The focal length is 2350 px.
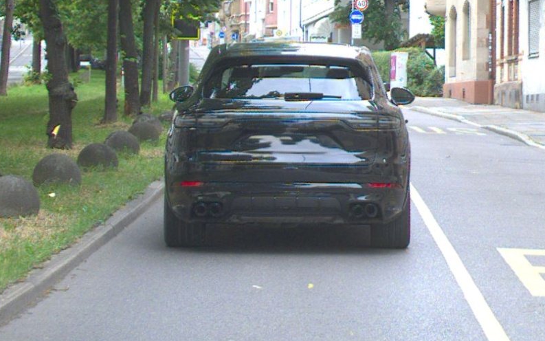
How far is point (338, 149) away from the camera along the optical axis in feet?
57.6

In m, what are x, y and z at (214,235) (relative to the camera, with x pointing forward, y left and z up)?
(18.47, 0.45, -0.50)

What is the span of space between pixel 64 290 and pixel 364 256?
346cm

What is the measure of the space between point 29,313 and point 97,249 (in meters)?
3.50

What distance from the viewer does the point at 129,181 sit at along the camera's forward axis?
82.8ft

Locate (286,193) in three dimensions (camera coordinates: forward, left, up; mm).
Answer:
(17746, -104, -172)

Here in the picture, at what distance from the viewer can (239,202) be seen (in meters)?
17.8

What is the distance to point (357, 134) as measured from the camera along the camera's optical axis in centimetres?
1778

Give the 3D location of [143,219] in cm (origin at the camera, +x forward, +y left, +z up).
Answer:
(2110, 114, -43)

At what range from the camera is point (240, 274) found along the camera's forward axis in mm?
17070

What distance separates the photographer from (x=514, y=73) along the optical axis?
77.2 meters

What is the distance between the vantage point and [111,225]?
19495mm

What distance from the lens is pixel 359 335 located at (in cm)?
1325

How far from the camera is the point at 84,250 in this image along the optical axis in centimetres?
1765

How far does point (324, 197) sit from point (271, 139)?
60 cm
